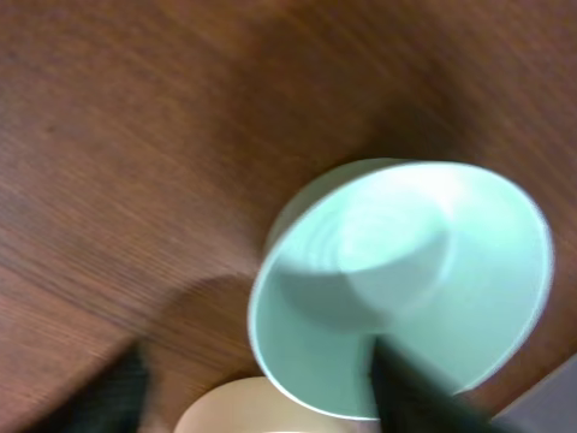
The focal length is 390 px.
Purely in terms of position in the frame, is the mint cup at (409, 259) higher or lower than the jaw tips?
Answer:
higher
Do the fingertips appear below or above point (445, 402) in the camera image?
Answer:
above
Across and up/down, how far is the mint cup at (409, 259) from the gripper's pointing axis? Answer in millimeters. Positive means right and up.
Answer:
+76, -34
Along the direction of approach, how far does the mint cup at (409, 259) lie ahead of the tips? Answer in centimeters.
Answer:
9.9
